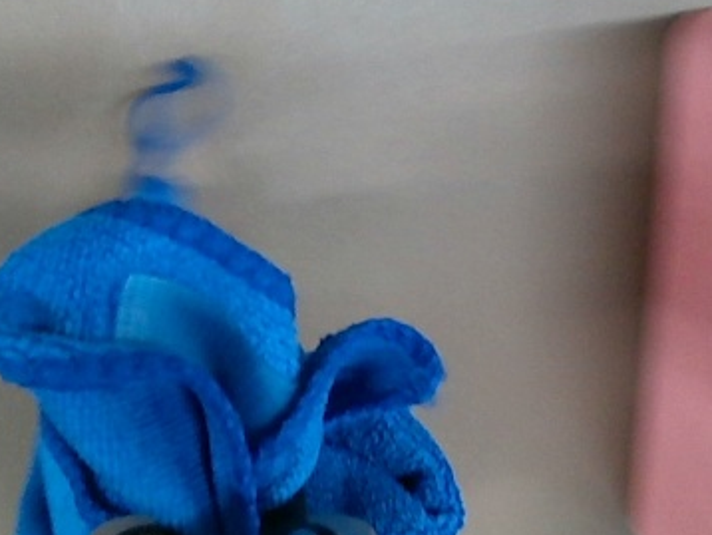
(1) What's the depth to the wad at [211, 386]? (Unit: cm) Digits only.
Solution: 12.3
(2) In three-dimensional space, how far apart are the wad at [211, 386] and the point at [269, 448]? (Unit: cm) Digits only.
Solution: 1.7
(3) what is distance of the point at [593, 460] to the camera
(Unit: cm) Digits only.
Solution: 32.0
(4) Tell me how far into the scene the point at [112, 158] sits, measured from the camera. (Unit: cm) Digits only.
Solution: 24.2
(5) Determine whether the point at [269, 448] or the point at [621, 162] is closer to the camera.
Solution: point at [269, 448]
